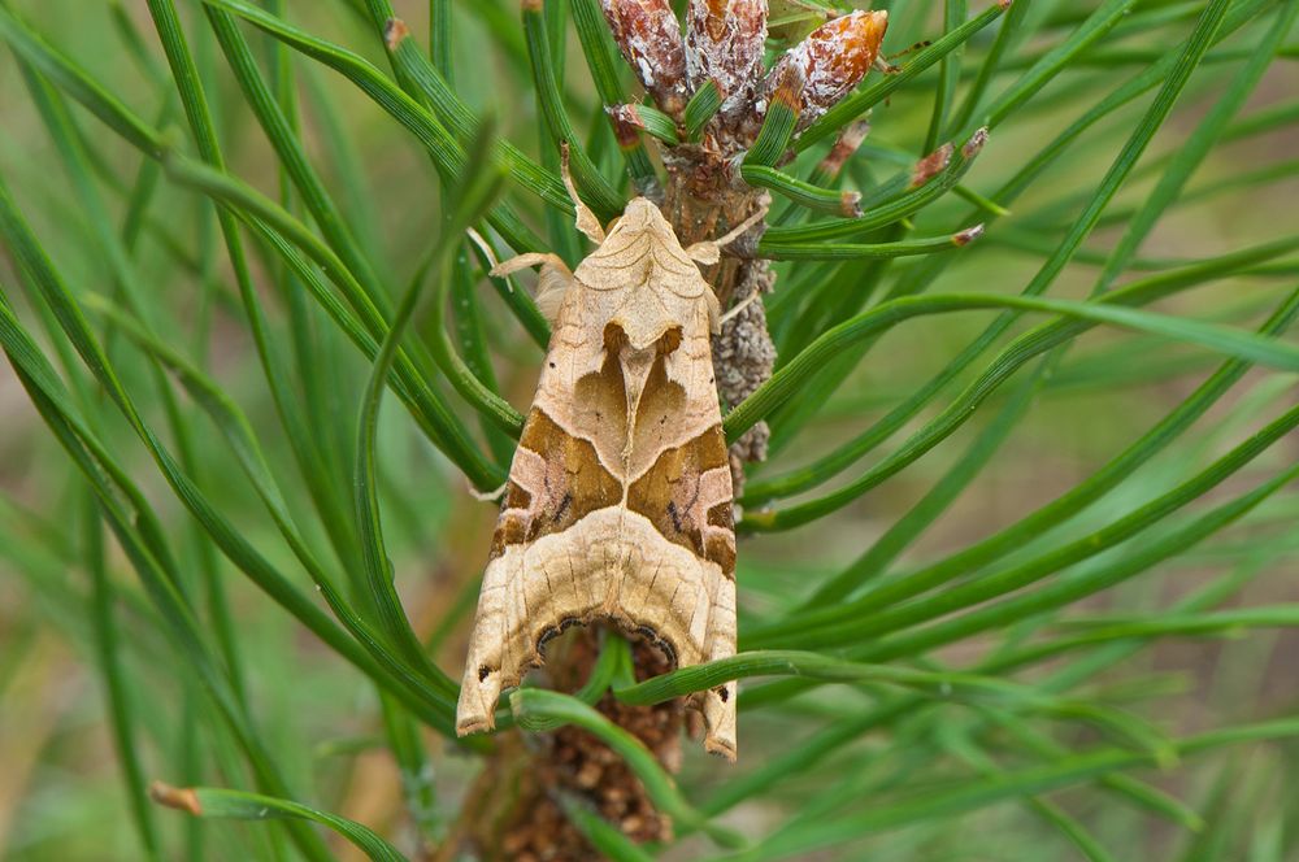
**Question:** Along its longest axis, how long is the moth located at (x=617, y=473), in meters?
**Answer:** 0.026

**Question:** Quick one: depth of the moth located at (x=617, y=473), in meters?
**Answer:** 0.091

